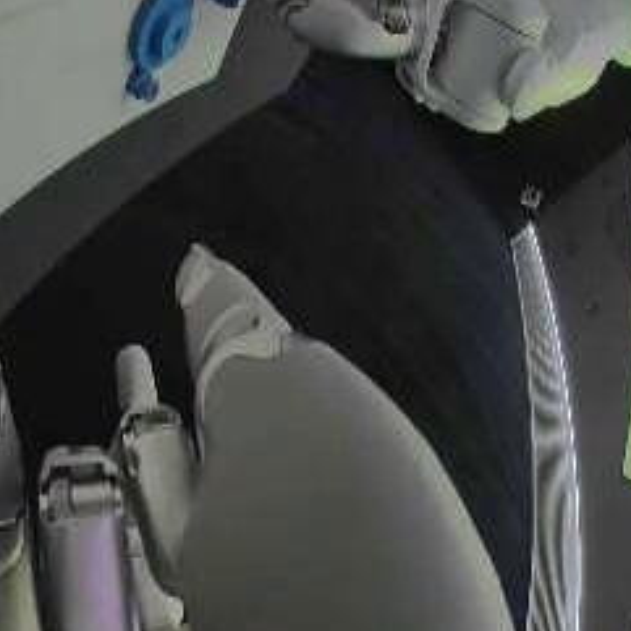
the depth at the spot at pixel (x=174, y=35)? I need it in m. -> around 0.229 m
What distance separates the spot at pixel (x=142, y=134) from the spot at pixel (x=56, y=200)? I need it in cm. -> around 11.6 cm
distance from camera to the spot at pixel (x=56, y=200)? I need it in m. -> around 0.242 m
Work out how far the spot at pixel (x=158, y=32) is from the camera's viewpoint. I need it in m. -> around 0.216 m
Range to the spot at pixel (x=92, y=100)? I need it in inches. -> around 8.3 in
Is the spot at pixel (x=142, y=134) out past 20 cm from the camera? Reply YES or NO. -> YES
